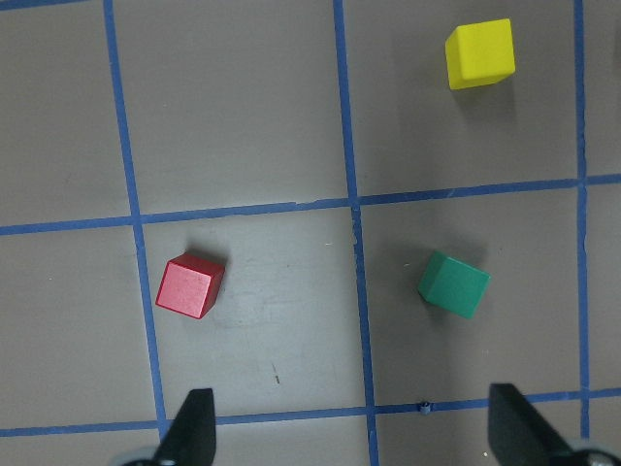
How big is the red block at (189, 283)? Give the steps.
Actual span ≈ 5.9 cm
Opposite edges: (180, 313), (198, 259)
Span in the image = √((198 - 180)² + (313 - 259)²) = 57 px
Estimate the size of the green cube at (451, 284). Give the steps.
Actual span ≈ 6.0 cm
Opposite edges: (424, 272), (481, 298)
Span in the image = √((481 - 424)² + (298 - 272)²) = 63 px
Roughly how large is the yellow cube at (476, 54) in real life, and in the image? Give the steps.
Actual span ≈ 6.0 cm
Opposite edges: (446, 59), (512, 49)
Span in the image = √((512 - 446)² + (59 - 49)²) = 67 px
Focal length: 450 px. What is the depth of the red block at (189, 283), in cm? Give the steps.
Distance = focal length × actual span / span in the image = 450 × 5.9 / 57 = 46.6 cm
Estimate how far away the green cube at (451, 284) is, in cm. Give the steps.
Distance = focal length × actual span / span in the image = 450 × 6.0 / 63 = 42.9 cm
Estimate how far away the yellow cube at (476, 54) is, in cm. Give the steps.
Distance = focal length × actual span / span in the image = 450 × 6.0 / 67 = 40.3 cm
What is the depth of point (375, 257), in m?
0.489
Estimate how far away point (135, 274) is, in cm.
49.9
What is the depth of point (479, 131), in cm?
46.3
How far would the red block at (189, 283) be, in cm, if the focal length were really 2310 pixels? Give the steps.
Distance = focal length × actual span / span in the image = 2310 × 5.9 / 57 = 239.1 cm
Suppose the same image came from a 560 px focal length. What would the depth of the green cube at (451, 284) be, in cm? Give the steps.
Distance = focal length × actual span / span in the image = 560 × 6.0 / 63 = 53.3 cm
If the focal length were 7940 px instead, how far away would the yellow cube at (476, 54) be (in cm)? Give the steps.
Distance = focal length × actual span / span in the image = 7940 × 6.0 / 67 = 711.0 cm
